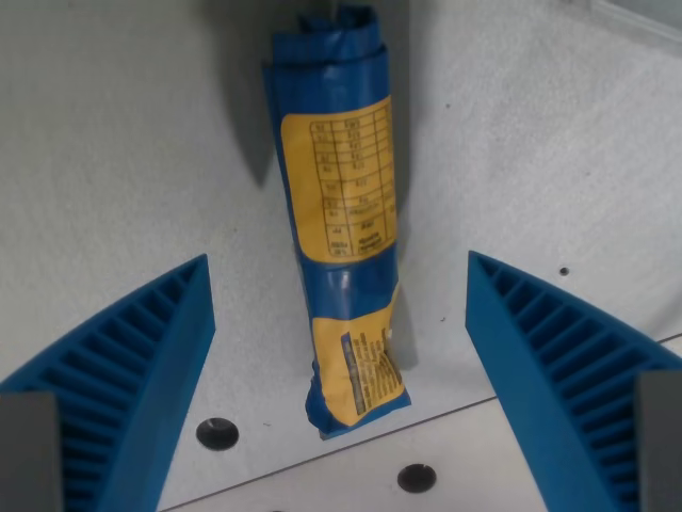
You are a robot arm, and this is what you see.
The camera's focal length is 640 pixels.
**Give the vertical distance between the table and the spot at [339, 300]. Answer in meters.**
0.031 m

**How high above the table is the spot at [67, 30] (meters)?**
0.000 m

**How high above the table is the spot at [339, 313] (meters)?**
0.031 m

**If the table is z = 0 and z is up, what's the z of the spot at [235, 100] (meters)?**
0.000 m

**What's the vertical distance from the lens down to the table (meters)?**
0.215 m

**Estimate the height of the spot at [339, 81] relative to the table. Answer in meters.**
0.033 m

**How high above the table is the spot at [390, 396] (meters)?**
0.024 m

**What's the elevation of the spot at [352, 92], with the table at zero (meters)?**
0.033 m

